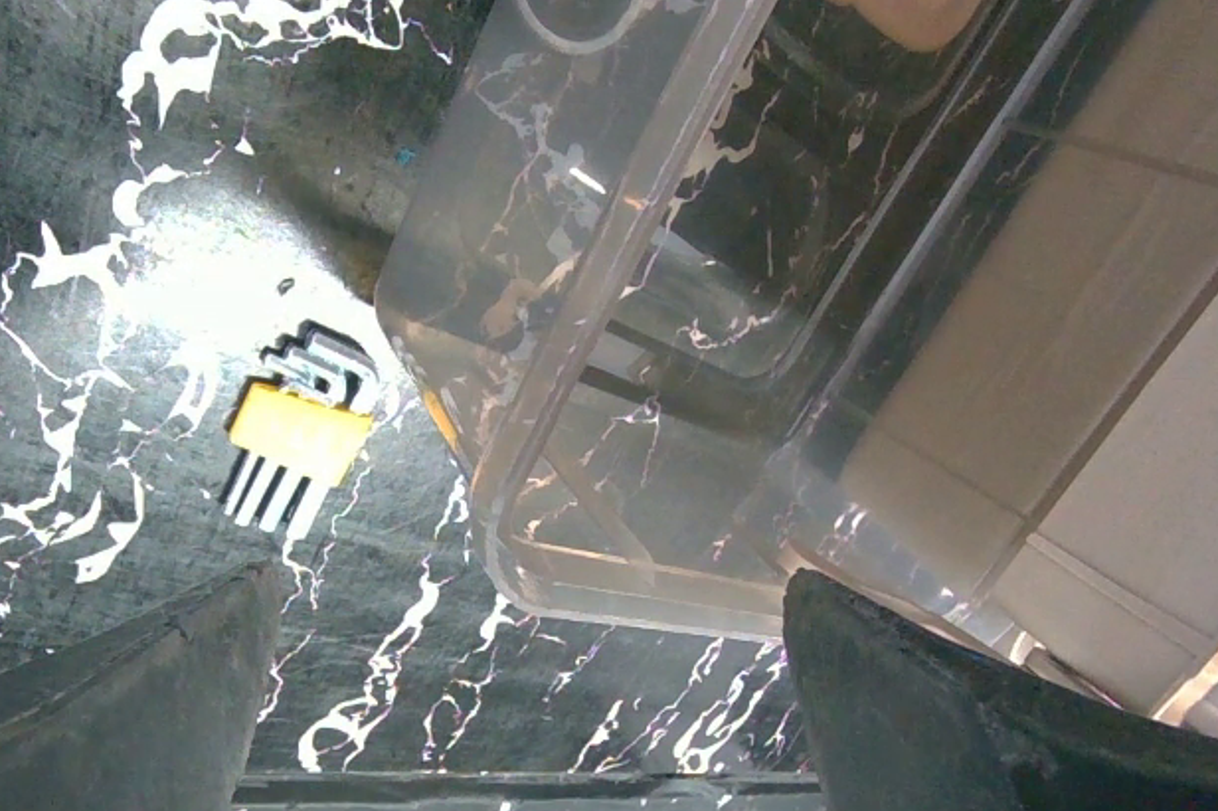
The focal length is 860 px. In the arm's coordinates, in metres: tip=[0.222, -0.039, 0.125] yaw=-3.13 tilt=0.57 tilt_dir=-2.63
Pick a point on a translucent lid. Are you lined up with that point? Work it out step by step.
Translucent lid: at (647, 355)
Going straight down, the gripper lands at: (512, 564)
Gap right in the image ≈ 0.104 m
Gap up in the image ≈ -0.029 m (as if seen from straight overhead; perspective puts the point's pixel above the landing spot)
Image right, in the arm's axes = (cos(yaw), sin(yaw)) = (cos(-3.13), sin(-3.13)) = (-1.000, -0.012)
Image up, in the arm's axes = (-sin(yaw), cos(yaw)) = (0.012, -1.000)
Move = gap right × image right + gap up × image up = 0.104 × (-1.000, -0.012) + (-0.029) × (0.012, -1.000) = (-0.104, 0.028) m
New position = tip + move = (0.222, -0.039) + (-0.104, 0.028) = (0.118, -0.011) m
Length of the move = √((-0.104)² + 0.028²) = 0.108 m
Lined up (within 0.02 m)? 0.108 ≥ 0.02, so no
